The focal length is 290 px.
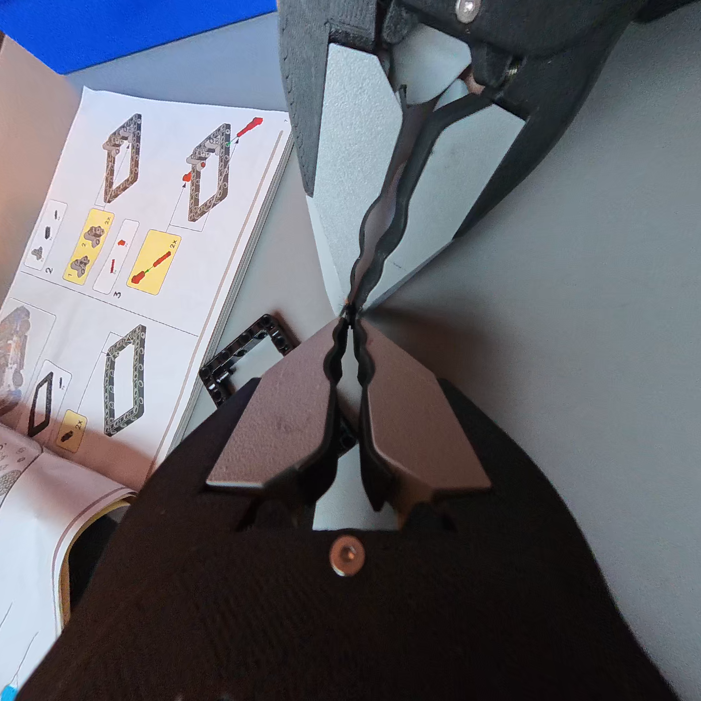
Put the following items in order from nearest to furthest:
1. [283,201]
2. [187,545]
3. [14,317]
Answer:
[187,545] < [283,201] < [14,317]

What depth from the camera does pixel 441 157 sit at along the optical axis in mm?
98

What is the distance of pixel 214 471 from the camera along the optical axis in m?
0.07

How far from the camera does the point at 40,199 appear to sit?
244 millimetres

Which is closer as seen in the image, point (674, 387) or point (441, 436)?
point (441, 436)

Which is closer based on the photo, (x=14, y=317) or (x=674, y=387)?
(x=674, y=387)

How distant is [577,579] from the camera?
51 mm

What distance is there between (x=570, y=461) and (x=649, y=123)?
0.16 m

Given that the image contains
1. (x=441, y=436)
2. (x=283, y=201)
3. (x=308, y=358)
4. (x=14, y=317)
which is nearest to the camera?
(x=441, y=436)

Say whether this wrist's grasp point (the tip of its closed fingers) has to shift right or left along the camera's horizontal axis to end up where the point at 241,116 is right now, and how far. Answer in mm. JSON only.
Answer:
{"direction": "left", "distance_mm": 73}

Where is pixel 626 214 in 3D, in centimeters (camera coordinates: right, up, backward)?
(12.8, 6.3, -13.6)

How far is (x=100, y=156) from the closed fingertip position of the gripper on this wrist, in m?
0.24

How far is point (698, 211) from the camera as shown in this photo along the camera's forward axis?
12.9 centimetres

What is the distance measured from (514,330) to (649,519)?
0.09 meters

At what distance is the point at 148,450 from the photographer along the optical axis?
6.93 inches

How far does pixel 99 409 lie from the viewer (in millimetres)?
189

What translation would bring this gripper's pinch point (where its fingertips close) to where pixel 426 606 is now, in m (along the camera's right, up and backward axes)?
(0.012, -0.053, 0.108)

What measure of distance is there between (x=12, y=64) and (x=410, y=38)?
440mm

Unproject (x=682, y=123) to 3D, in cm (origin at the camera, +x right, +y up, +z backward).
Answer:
(15.3, 10.5, -13.6)

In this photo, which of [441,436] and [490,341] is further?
[490,341]

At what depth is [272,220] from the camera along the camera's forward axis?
0.610ft

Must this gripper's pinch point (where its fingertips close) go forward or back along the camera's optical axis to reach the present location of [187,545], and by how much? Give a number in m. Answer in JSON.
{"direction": "back", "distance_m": 0.098}

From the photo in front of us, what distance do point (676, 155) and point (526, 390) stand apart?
0.13m

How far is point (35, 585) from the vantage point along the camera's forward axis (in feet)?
0.45

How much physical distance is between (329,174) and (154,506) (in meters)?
0.11

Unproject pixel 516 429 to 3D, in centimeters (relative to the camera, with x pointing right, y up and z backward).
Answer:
(7.6, -3.6, -13.4)

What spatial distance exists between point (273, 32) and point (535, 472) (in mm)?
302
